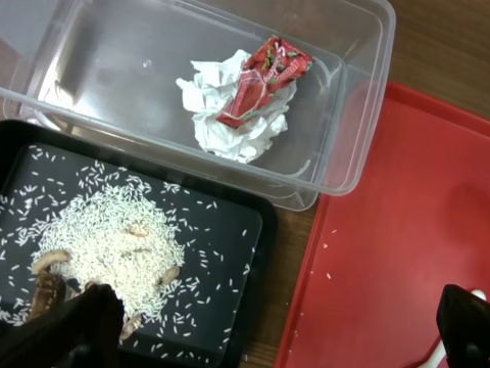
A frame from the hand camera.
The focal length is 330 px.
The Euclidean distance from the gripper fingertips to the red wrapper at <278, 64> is 30 cm.
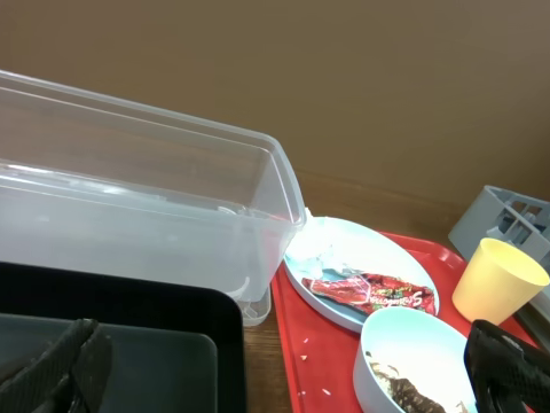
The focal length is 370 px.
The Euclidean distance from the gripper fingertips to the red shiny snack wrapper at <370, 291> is 29 cm.
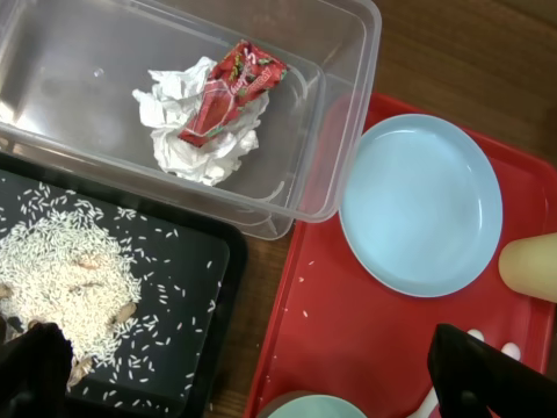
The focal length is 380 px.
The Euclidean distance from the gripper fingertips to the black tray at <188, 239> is 25 cm.
